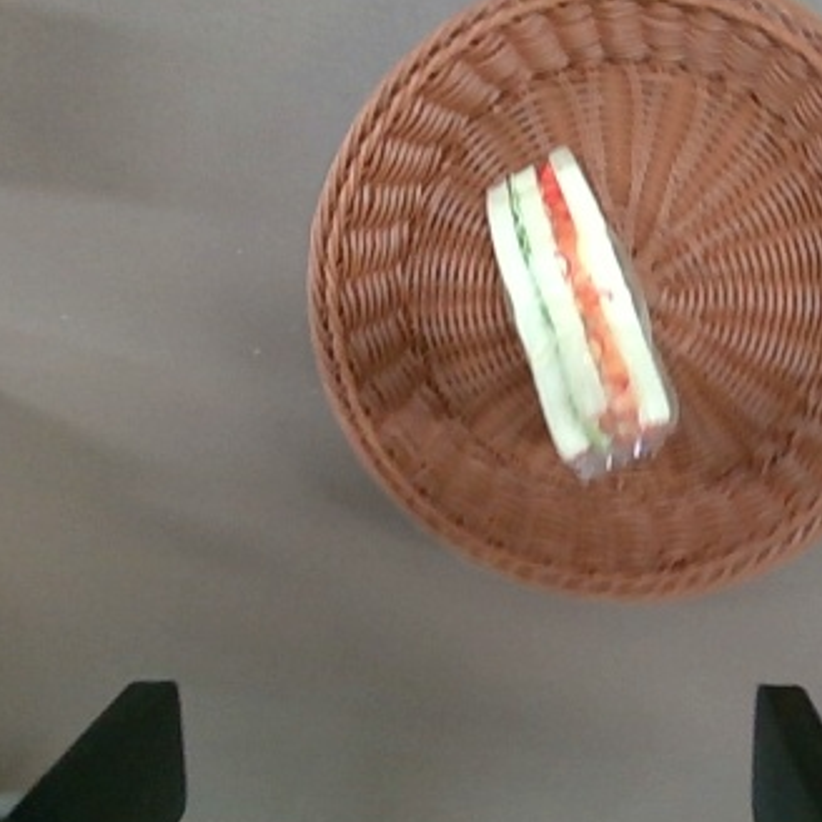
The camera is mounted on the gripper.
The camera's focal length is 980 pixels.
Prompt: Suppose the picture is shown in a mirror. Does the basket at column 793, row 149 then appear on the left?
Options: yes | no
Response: yes

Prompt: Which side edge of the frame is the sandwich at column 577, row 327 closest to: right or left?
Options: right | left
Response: right

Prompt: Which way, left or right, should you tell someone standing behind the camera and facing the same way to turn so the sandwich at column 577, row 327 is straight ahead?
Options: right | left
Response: right

